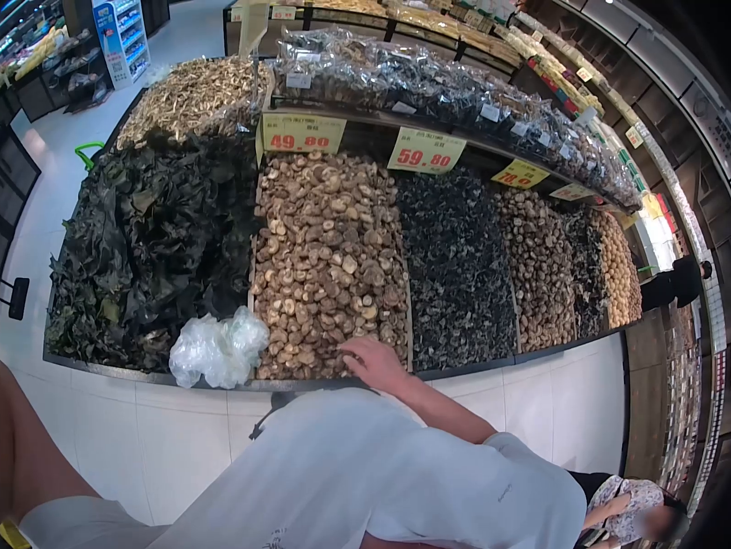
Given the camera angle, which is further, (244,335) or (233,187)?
(233,187)

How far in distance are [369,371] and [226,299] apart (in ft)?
1.170

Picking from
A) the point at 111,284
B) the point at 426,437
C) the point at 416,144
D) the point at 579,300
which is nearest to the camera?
the point at 426,437

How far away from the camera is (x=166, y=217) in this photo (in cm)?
50.8

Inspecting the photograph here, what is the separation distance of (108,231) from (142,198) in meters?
0.116

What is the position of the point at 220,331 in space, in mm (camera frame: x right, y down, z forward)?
(-339, 134, 590)

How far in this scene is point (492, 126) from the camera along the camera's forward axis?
0.695 m

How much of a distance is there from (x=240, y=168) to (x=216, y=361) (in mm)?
557

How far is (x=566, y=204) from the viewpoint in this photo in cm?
117.5

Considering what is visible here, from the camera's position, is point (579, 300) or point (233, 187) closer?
point (233, 187)

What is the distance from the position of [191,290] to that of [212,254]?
0.113 m

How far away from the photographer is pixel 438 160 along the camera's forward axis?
788mm

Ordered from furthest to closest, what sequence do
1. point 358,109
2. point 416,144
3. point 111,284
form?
1. point 416,144
2. point 358,109
3. point 111,284

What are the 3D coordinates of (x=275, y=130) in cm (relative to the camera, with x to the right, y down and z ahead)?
(-23.1, -38.5, 64.5)

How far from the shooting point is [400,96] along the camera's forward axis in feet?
2.020

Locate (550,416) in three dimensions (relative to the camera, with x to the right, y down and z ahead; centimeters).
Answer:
(150.7, 109.5, 165.7)

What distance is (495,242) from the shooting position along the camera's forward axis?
73.0 centimetres

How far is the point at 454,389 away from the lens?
5.336ft

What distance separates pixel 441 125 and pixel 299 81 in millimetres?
401

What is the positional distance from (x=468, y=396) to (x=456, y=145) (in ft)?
5.112

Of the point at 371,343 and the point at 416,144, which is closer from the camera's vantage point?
the point at 371,343

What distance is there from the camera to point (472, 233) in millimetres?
731

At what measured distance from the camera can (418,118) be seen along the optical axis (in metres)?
0.671
